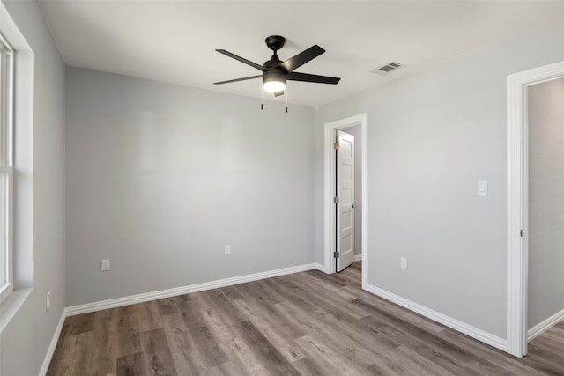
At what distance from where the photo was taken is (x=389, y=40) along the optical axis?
2.37m

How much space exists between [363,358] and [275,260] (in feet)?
6.86

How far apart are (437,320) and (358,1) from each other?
2.84 meters

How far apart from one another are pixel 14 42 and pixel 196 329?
246 cm

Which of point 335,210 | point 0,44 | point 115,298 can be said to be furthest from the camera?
point 335,210

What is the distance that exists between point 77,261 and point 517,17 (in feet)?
14.0

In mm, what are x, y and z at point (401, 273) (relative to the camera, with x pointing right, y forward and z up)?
(1311, 3211, -939)

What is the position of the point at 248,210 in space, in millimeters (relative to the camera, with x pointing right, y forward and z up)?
(-446, 3947, -309)

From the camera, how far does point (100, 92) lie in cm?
304

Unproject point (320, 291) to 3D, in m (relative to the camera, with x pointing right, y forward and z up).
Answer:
(0.47, 3.58, -1.27)

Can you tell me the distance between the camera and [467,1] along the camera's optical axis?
187cm

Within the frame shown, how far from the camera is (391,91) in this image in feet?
10.8

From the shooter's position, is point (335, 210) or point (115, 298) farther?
point (335, 210)

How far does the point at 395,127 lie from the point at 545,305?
2180 mm

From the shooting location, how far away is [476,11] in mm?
1974

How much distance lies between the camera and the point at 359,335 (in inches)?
101

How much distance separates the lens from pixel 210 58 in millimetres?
2717

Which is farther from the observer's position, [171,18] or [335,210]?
[335,210]

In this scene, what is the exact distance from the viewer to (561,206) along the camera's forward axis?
2775 millimetres

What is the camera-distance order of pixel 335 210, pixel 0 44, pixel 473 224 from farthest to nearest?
pixel 335 210, pixel 473 224, pixel 0 44

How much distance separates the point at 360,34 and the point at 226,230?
2.66 m

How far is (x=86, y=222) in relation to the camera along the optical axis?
2.99 metres
